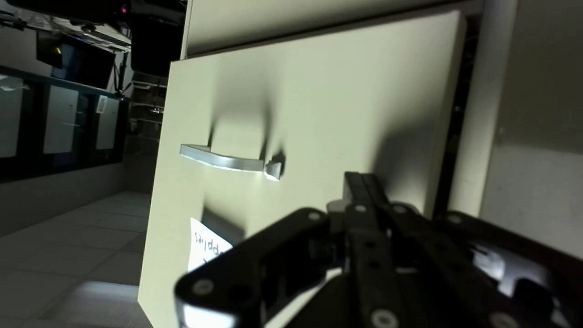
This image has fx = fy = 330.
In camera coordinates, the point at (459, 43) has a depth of 14.8 cm.
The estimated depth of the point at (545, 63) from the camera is 14.1 cm.
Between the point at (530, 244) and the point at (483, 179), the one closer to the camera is the point at (530, 244).
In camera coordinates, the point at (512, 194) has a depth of 14.4 cm.
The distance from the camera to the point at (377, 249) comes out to 9.5 cm.
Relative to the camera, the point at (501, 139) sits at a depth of 14.1 cm.
